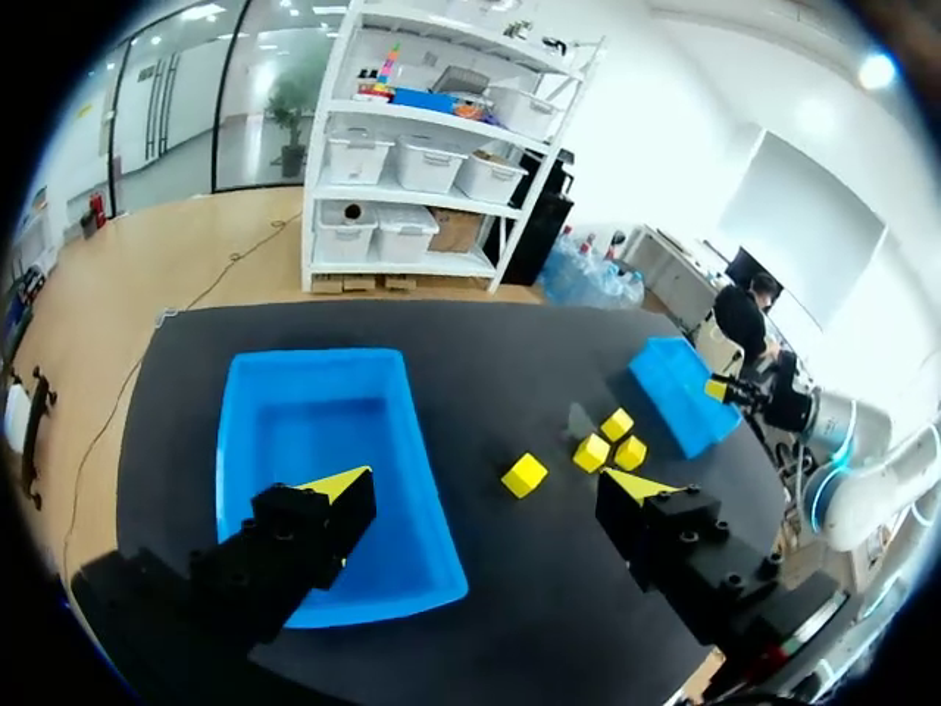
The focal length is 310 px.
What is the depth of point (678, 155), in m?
1.83
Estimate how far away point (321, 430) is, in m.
0.27
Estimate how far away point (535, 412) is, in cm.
39.6
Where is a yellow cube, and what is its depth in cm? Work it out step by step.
Position in the image: (527, 471)
Edges: (510, 490), (539, 462)
Size in pixels = sqrt((539 - 510)^2 + (490 - 462)^2) = 40 px
Real size: about 4.1 cm
Depth = focal length * real size / size in pixels = 310 * 4.1 / 40 = 31.8 cm
